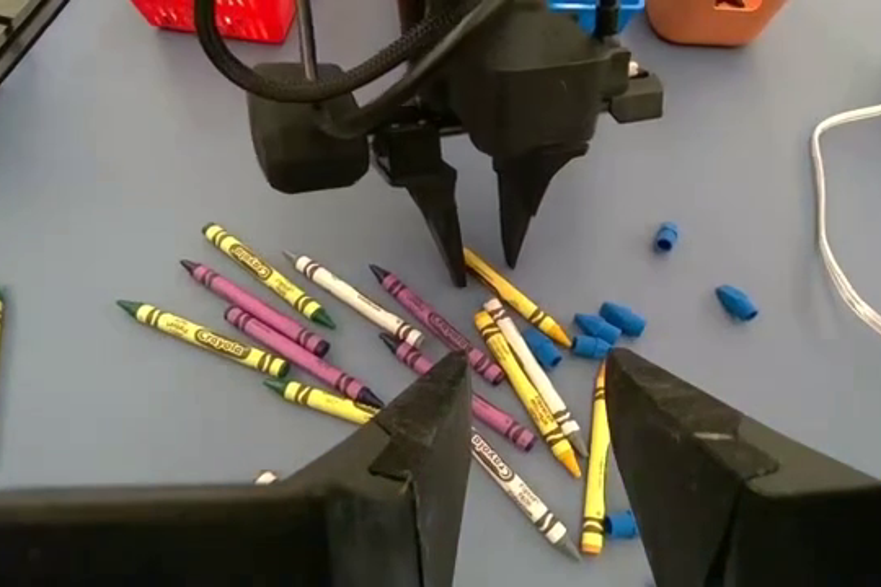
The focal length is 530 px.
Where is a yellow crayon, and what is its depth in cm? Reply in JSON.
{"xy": [490, 331], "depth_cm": 26.6}
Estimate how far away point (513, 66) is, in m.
0.170
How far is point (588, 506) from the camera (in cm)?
23.4
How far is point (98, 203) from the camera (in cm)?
28.9
